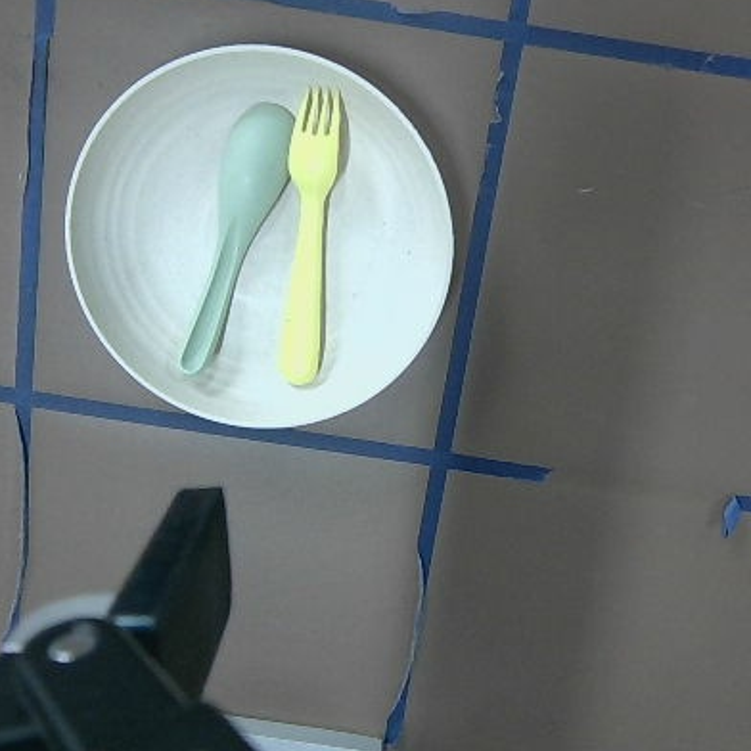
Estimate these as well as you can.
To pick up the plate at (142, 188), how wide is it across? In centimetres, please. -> About 19.9 cm, judging by the image.
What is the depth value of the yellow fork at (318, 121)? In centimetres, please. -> 45.3 cm, roughly.
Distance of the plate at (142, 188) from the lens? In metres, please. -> 0.472 m.
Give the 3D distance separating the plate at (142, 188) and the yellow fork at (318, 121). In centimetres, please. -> About 10.2 cm, straight-line.
